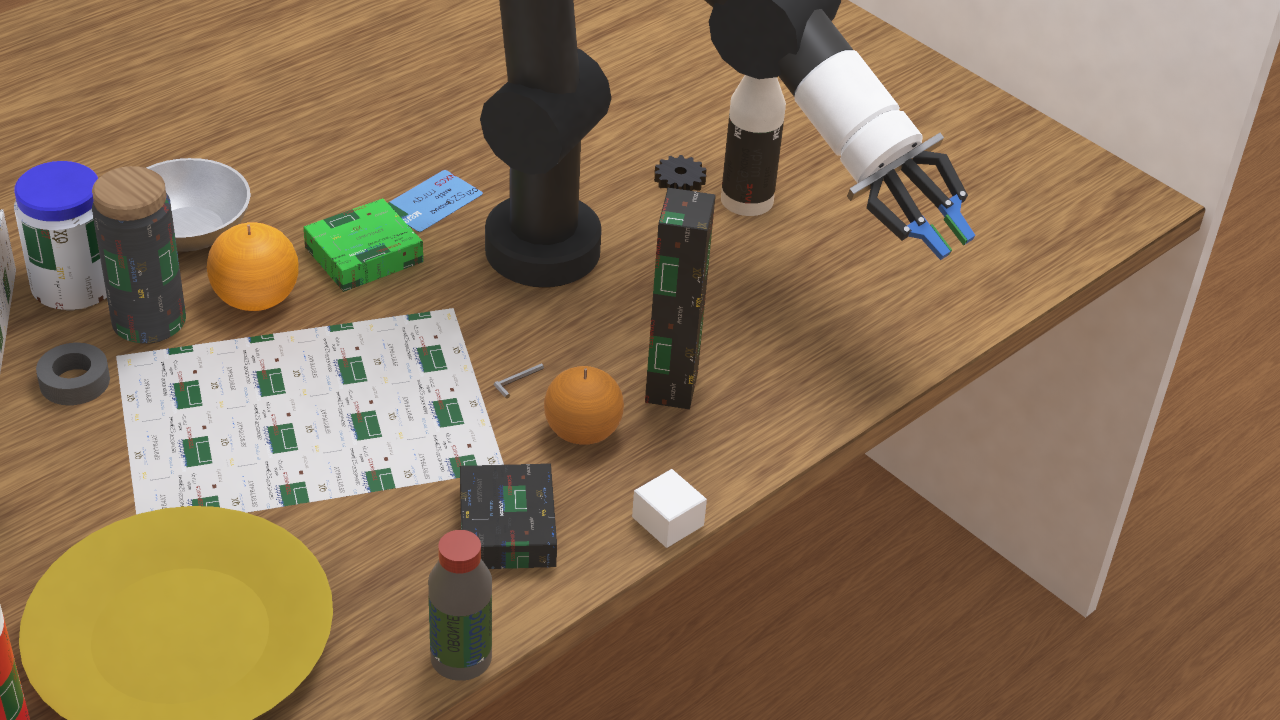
### closer one? the bottle at (753, 146) / the plate at (176, 619)
the plate

### What would a ruler say the sheet of paper is, lengthwise?
1.0 feet

### I'd like to know the distance between the bottle at (753, 146) and the sheet of paper at (304, 414).
1.6 feet

### Estimate the distance from the camera to the sheet of paper.
5.4 feet

